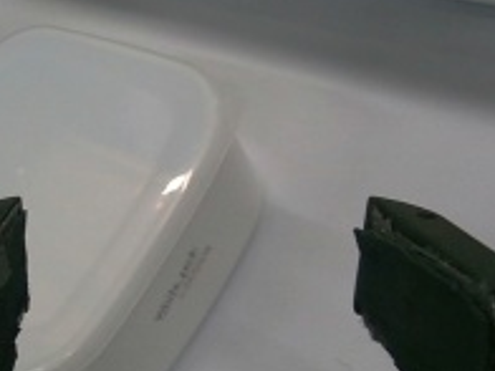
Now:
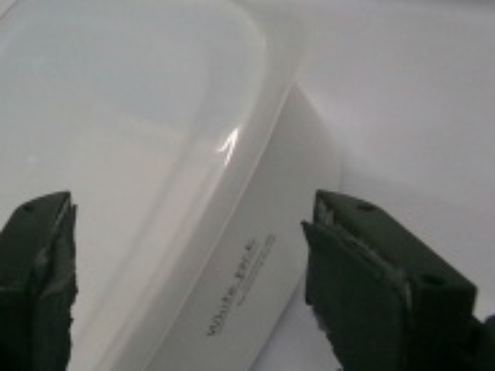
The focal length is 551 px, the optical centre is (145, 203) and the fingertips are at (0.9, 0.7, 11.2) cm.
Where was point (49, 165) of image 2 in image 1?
[31, 177]
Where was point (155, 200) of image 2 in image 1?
[124, 212]
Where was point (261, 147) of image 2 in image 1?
[208, 179]
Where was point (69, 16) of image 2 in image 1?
[55, 57]
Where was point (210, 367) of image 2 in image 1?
[155, 344]
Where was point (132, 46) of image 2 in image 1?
[110, 90]
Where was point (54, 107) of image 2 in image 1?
[38, 130]
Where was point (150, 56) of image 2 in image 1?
[124, 100]
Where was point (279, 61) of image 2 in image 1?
[226, 118]
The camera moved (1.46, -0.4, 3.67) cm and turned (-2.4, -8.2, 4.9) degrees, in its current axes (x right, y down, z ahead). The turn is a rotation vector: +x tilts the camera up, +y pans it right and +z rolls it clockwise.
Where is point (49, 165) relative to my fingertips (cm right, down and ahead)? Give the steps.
Match in image 1: (31, 177)
Lens distortion: small
With the camera's turn undone = (31, 177) rotated by (2.4, 8.2, -4.9) degrees = (108, 161)
Parallax in x = 108 - 49 = 59 px
Pixels from centre = 108 - 145 = -37 px
Depth = (focal length * move right - pixels from centre * move ahead) / parallax = (551 * 1.46 - (-37) * 3.67) / 59 = (804.46 - (-135.79)) / 59 = 940.25 / 59 = 15.9 cm
Right of the camera = (x - centre x) * depth / focal length = (49 - 145) * 15.9 / 551 = -2.8 cm
Down from the camera = (y - centre y) * depth / focal length = (165 - 203) * 15.9 / 551 = -1.1 cm
Offset = (right, down, depth) - fingertips = (-2.8, -1.1, 15.9) - (0.9, 0.7, 11.2) = (-3.7, -1.8, 4.7) cm
Is that point where the fingertips would close? no
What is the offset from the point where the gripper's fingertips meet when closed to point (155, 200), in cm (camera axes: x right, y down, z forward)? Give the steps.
Match in image 1: (124, 212)
Lens distortion: small
With the camera's turn undone = (124, 212) rotated by (2.4, 8.2, -4.9) degrees = (203, 187)
Parallax in x = 203 - 155 = 48 px
Pixels from centre = 203 - 145 = 58 px
Depth = (focal length * move right - pixels from centre * move ahead) / parallax = (551 * 1.46 - 58 * 3.67) / 48 = (804.46 - 212.86) / 48 = 591.6 / 48 = 12.3 cm
Right of the camera = (x - centre x) * depth / focal length = (155 - 145) * 12.3 / 551 = 0.2 cm
Down from the camera = (y - centre y) * depth / focal length = (200 - 203) * 12.3 / 551 = -0.1 cm
Offset = (right, down, depth) - fingertips = (0.2, -0.1, 12.3) - (0.9, 0.7, 11.2) = (-0.7, -0.8, 1.1) cm
Is that point where the fingertips would close? maybe
